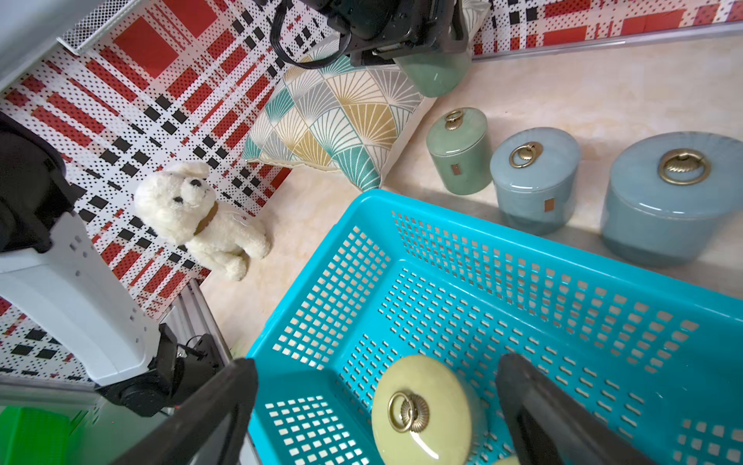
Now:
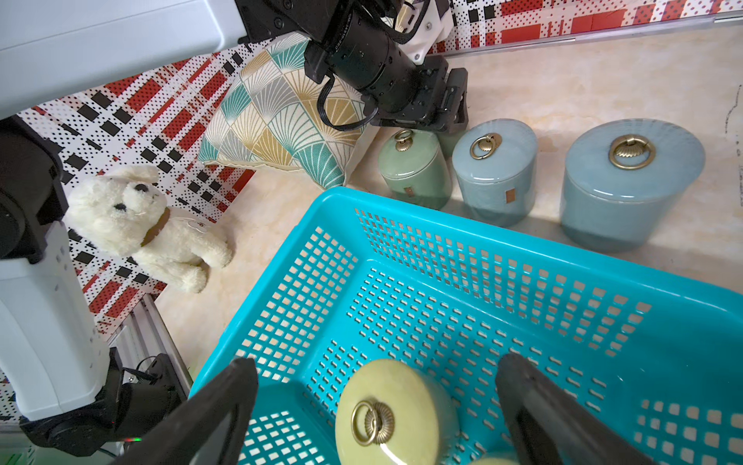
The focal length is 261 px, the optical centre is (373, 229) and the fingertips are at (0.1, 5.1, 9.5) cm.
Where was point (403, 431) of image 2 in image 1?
[438, 423]
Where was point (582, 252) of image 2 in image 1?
[622, 264]
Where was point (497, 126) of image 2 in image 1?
[537, 135]
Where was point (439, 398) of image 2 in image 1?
[469, 397]
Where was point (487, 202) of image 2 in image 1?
[524, 209]
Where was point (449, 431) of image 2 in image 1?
[478, 430]
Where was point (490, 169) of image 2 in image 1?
[529, 178]
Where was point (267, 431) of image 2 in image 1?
[305, 411]
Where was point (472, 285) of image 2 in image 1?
[505, 291]
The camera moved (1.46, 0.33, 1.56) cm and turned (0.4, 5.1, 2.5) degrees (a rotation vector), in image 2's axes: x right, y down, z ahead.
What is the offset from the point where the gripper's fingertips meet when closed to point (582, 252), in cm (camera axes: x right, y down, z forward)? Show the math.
In image 1: (622, 264)
Lens distortion: small
Without the rotation = (622, 264) rotated by (-0.4, -5.1, -2.5) degrees = (582, 254)
Parallax in y = 254 - 252 = 2 px, too small to triangulate
Depth ≈ 17.0 cm
Right of the camera = (x - centre x) · depth / focal length = (582 - 373) · 17.0 / 261 = 13.6 cm
Down from the camera = (y - centre y) · depth / focal length = (252 - 229) · 17.0 / 261 = 1.5 cm
Offset = (right, down, depth) - fingertips = (13.6, 1.5, 17.0) - (0.1, 5.1, 9.5) = (13.5, -3.6, 7.5) cm
Between the fingers? no
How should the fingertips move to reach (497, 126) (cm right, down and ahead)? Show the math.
In image 1: (537, 135)
Lens distortion: small
Without the rotation = (537, 135) rotated by (-0.4, -5.1, -2.5) degrees = (502, 135)
Parallax in y = 135 - 126 = 9 px, too small to triangulate
Depth ≈ 27.3 cm
Right of the camera ≈ 13.0 cm
Down from the camera ≈ -10.0 cm
Offset = (right, down, depth) - fingertips = (13.0, -10.0, 27.3) - (0.1, 5.1, 9.5) = (12.9, -15.1, 17.8) cm
Between the fingers? no
